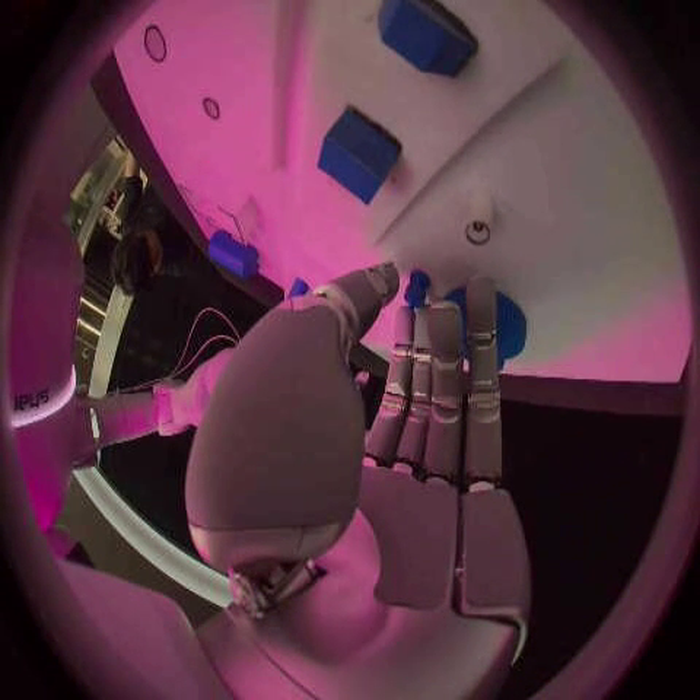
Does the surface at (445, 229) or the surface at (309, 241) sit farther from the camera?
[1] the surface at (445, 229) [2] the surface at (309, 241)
[2]

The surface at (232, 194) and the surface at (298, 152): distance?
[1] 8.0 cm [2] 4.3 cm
[1]

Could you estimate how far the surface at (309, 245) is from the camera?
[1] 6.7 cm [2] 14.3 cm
[2]

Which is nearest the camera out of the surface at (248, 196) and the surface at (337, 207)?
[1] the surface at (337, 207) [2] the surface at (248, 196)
[1]

